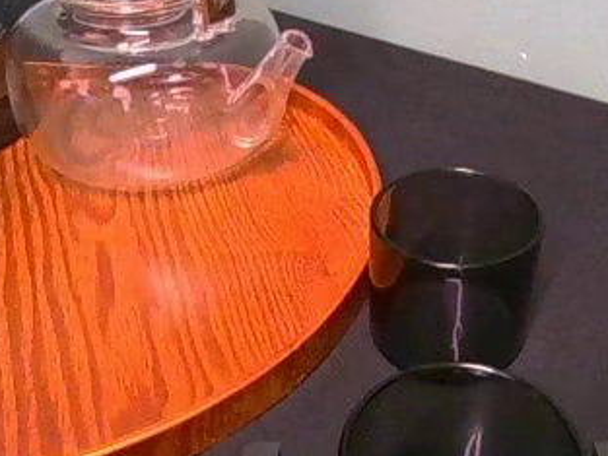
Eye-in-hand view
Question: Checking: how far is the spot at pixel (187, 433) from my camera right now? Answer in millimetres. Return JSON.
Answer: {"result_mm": 264}

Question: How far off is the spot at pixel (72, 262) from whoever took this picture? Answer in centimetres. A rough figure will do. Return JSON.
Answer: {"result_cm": 36}

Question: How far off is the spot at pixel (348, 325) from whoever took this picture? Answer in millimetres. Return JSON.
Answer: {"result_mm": 315}

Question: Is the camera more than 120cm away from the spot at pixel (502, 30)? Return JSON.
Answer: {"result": false}

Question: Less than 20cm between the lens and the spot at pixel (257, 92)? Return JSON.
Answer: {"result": false}

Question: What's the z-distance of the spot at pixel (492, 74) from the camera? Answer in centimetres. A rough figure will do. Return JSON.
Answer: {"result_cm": 51}

